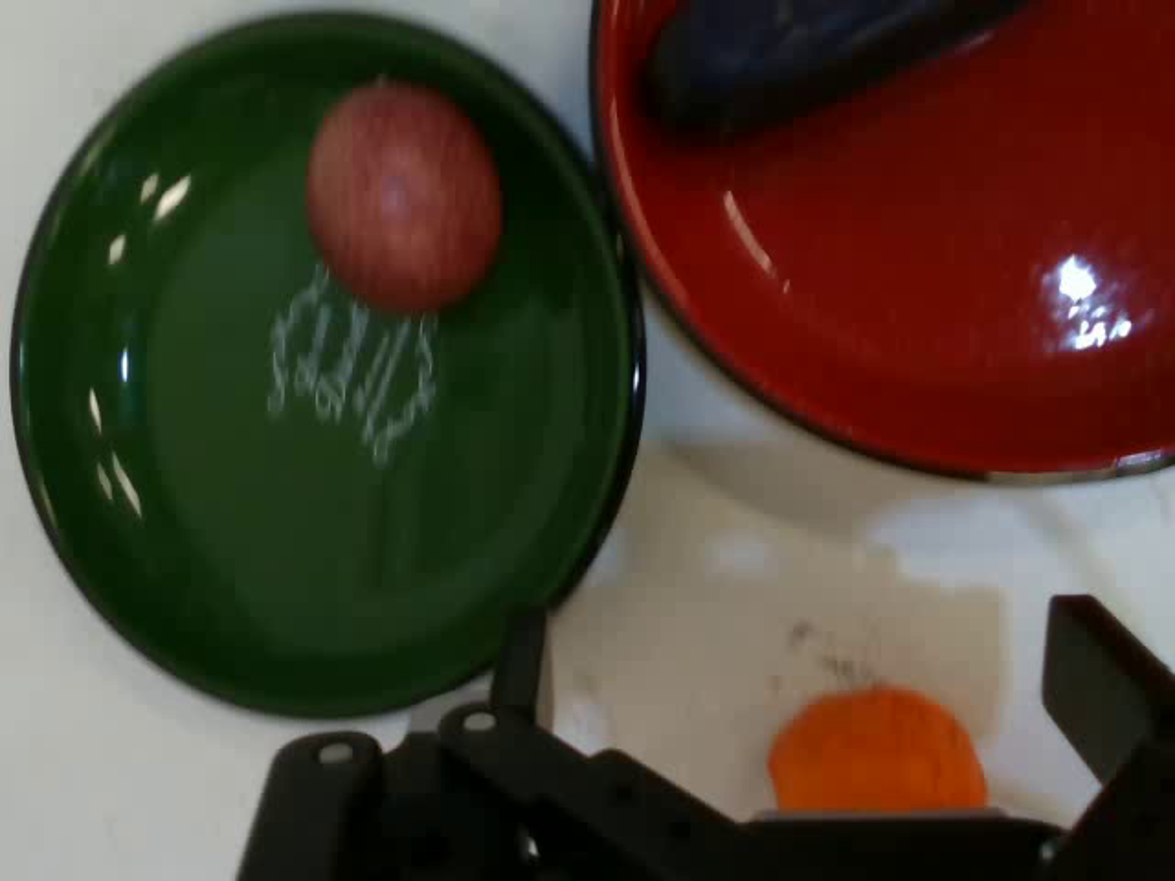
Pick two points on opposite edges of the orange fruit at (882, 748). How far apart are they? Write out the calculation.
Real size ≈ 5.8 cm
Opposite edges: (770, 748), (975, 748)
Size in pixels = 975 − 770 = 205 px
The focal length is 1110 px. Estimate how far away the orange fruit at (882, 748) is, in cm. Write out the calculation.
Distance = focal length × real size ÷ size in pixels = 1110 × 5.8 ÷ 205 = 31.4 cm
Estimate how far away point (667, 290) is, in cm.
31.4
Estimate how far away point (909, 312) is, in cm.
33.9
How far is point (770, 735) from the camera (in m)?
0.350
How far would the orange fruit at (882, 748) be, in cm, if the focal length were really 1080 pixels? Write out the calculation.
Distance = focal length × real size ÷ size in pixels = 1080 × 5.8 ÷ 205 = 30.6 cm
